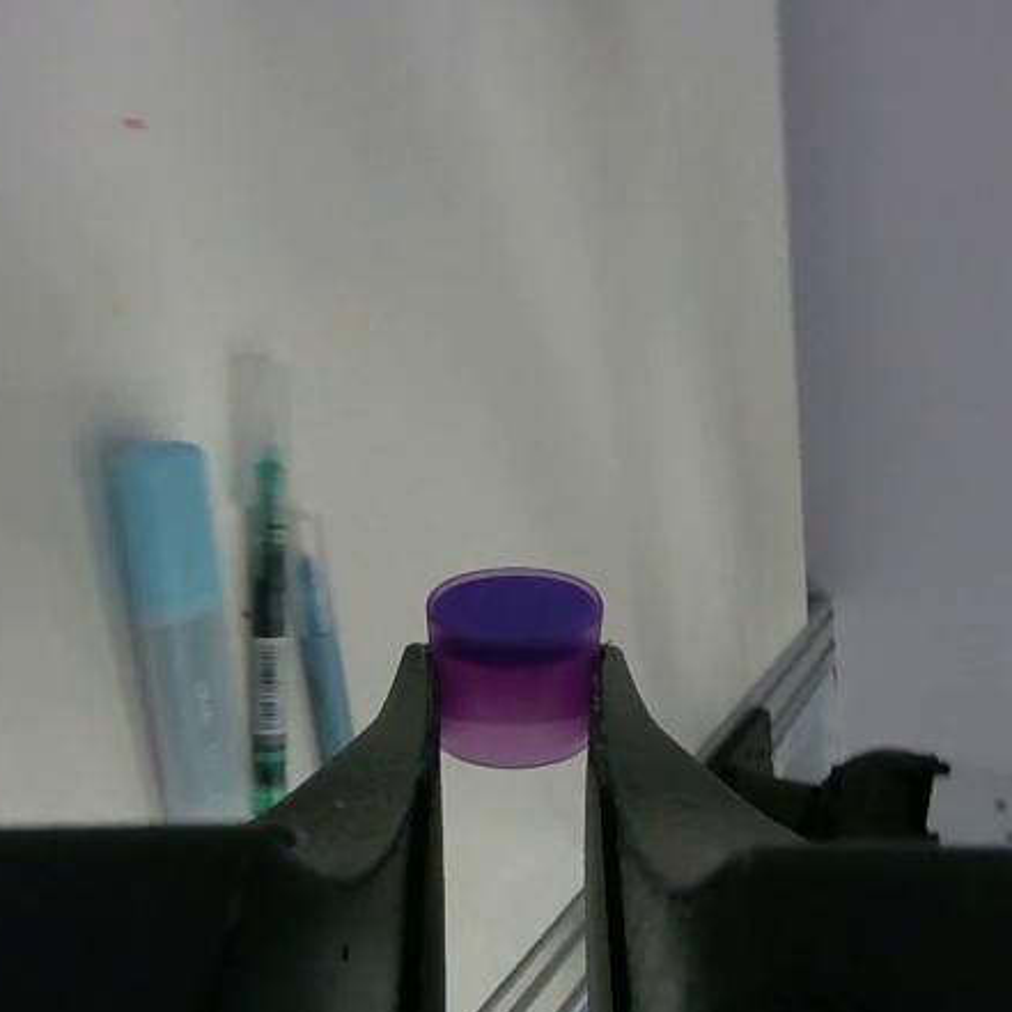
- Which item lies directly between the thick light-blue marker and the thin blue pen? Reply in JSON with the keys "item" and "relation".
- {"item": "green pen with a barcode label", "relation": "between the thick light-blue marker and the thin blue pen"}
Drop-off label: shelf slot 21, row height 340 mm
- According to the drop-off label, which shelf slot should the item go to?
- Shelf slot 21
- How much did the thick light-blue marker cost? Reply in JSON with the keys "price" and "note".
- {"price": null, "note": "The photo can't show what the marker cost."}
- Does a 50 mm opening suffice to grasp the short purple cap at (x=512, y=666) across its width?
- yes
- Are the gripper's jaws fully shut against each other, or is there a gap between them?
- The gripper is partly open, with a gap between its jaws.
